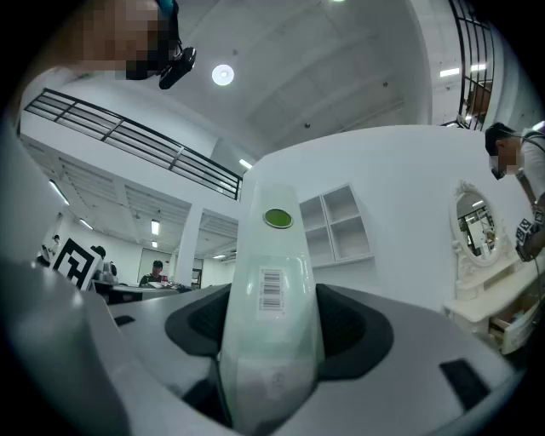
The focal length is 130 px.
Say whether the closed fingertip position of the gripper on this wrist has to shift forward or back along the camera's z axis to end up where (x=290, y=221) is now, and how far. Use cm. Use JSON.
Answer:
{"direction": "forward", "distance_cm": 2.1}

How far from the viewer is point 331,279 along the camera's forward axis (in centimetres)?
107.0

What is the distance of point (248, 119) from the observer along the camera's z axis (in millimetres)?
3640

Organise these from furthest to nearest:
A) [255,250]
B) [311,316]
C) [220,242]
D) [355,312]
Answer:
[220,242] → [255,250] → [311,316] → [355,312]

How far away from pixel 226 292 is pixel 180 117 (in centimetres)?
469.8

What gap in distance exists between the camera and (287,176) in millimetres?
1951

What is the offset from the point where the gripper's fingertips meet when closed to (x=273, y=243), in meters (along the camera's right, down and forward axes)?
(0.006, -0.031, 0.003)

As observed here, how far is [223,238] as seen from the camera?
3847 mm

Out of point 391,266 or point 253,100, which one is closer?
point 391,266

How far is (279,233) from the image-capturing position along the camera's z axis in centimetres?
11.7

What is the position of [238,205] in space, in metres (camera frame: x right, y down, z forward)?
(-0.788, -0.288, 2.719)

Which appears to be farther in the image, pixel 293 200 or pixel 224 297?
pixel 293 200

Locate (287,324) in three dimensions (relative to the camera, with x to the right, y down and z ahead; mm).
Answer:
(8, 67, 68)

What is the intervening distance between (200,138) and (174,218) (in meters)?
2.32

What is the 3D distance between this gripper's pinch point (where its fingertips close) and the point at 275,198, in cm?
8.9

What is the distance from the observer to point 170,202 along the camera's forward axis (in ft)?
6.39

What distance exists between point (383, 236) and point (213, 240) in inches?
177.19

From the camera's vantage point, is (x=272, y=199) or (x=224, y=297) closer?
(x=224, y=297)

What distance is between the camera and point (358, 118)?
338.5cm

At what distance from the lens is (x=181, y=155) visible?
88.39 inches

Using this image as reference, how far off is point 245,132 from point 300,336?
5020 mm

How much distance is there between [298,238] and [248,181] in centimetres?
294.9

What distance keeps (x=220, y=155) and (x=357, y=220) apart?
14.754ft

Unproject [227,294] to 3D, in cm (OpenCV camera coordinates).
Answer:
(-3.7, 5.9, 9.0)

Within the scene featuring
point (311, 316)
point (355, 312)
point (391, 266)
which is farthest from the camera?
point (391, 266)

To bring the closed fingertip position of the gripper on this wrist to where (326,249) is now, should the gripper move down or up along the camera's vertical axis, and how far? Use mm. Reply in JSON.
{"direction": "down", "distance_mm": 242}

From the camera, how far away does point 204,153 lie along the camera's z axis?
297.0 cm
